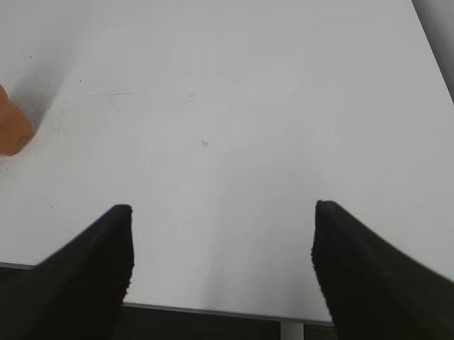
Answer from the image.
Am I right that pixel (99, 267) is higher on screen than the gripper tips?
no

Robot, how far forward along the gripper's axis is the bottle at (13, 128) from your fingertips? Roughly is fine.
0.28 m

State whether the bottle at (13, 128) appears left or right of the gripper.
left

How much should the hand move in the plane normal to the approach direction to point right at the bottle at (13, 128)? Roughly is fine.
0.23 m to the left and 0.06 m down

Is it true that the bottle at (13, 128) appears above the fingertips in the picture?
yes

